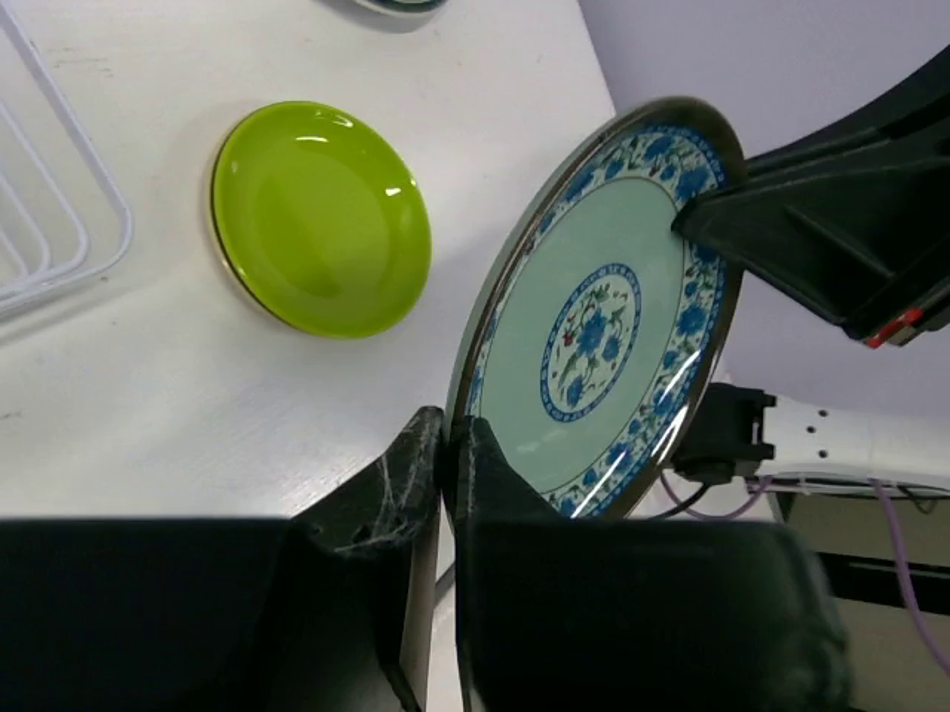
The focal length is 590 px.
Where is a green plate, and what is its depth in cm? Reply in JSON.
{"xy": [318, 211], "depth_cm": 37.6}
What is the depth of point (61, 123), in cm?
28.6
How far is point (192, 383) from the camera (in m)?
0.320
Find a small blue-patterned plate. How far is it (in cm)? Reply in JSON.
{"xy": [595, 334], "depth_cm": 19.7}
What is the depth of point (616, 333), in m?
0.206
